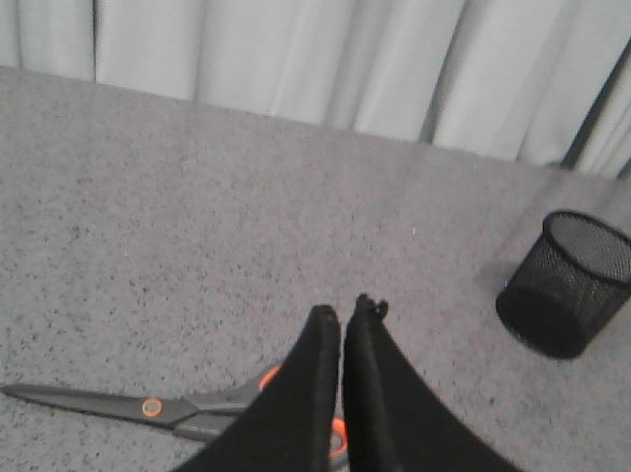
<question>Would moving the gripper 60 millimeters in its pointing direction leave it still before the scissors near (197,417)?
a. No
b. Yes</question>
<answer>b.</answer>
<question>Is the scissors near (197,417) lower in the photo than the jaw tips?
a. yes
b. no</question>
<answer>a.</answer>
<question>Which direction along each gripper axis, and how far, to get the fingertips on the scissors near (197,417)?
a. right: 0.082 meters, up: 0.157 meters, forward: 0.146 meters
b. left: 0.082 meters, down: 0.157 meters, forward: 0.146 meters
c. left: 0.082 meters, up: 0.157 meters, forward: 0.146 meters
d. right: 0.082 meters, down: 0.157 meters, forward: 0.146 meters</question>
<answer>b.</answer>
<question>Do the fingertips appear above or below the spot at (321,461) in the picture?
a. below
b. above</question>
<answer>b.</answer>
